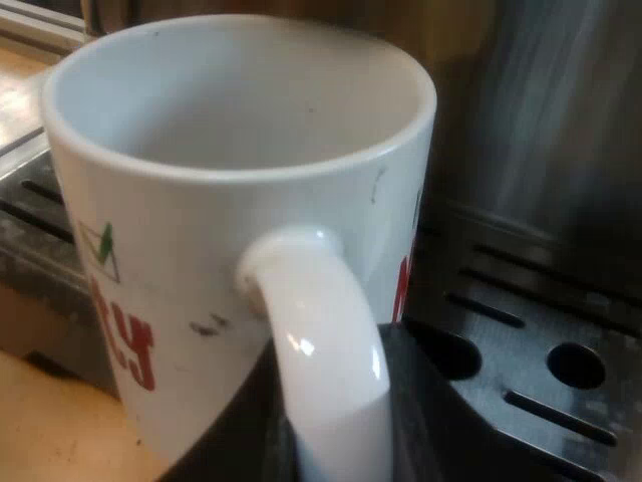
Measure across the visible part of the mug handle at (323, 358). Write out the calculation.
Actual size ≈ 1.6 cm
Opposite edges: (279, 373), (381, 340)
Size in the image = √((381 - 279)² + (373 - 340)²) = 107 px
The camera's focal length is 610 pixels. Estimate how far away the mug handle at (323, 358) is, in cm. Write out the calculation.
Distance = focal length × actual size / size in the image = 610 × 1.6 / 107 = 9.1 cm
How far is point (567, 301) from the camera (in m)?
0.231
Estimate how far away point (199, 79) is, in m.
0.177
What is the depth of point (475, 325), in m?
0.219
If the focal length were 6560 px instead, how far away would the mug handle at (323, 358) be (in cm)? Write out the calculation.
Distance = focal length × actual size / size in the image = 6560 × 1.6 / 107 = 98.1 cm
